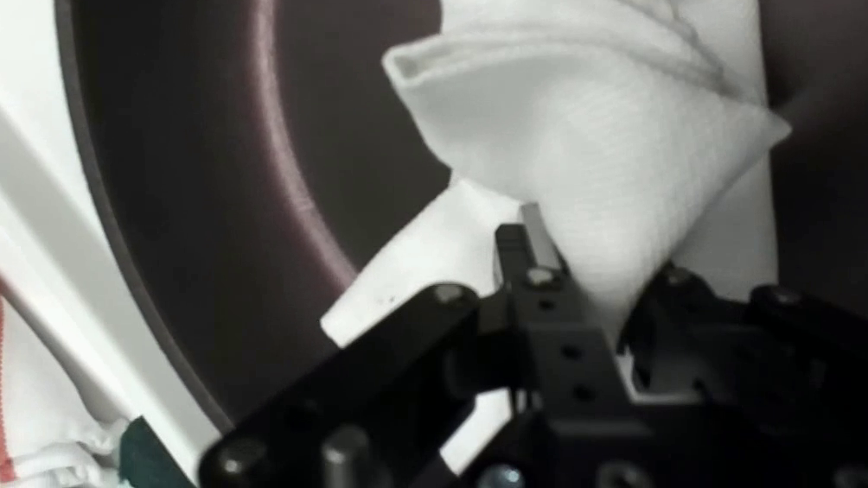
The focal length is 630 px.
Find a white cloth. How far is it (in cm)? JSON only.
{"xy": [582, 87], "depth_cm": 13.7}
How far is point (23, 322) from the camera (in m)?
0.34
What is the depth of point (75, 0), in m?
0.20
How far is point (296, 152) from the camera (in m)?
0.24
